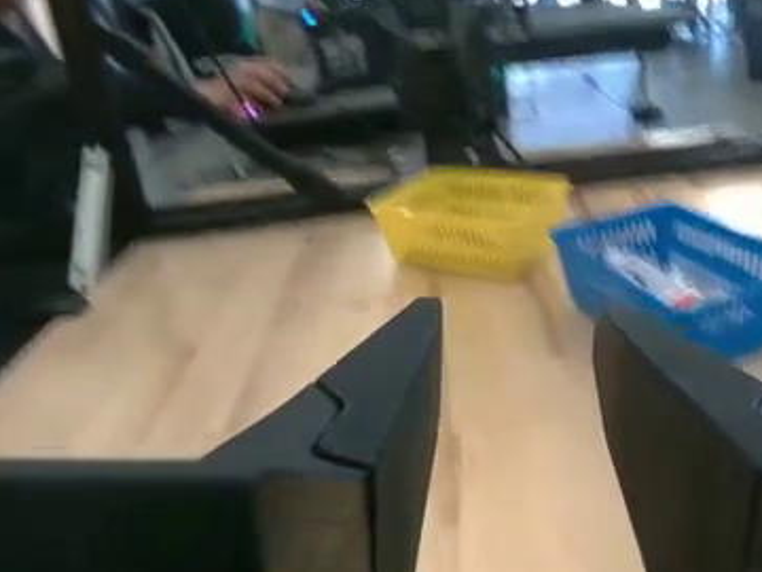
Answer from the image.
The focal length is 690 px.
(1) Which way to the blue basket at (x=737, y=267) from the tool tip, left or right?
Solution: Right.
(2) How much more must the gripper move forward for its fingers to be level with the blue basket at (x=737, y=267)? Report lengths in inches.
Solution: 13.4 in.
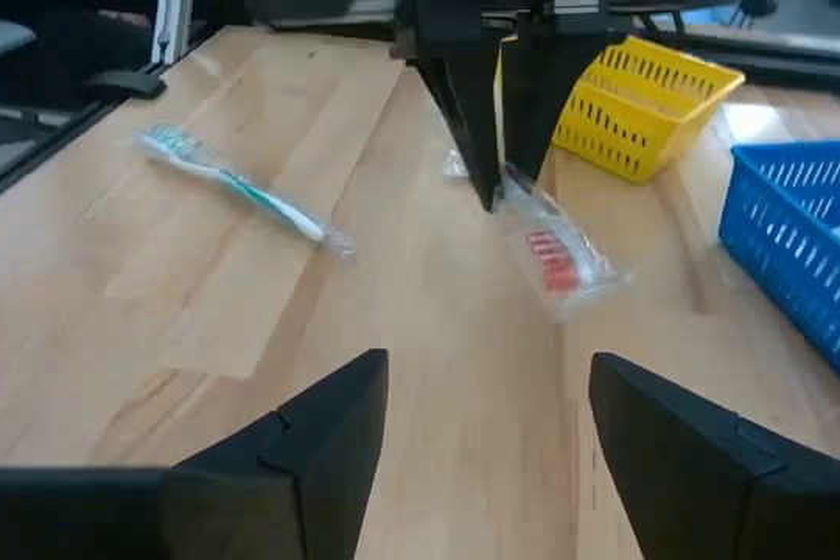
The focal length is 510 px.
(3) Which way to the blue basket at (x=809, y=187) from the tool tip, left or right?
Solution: Right.
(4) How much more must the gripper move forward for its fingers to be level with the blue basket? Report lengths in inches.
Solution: 8.5 in.
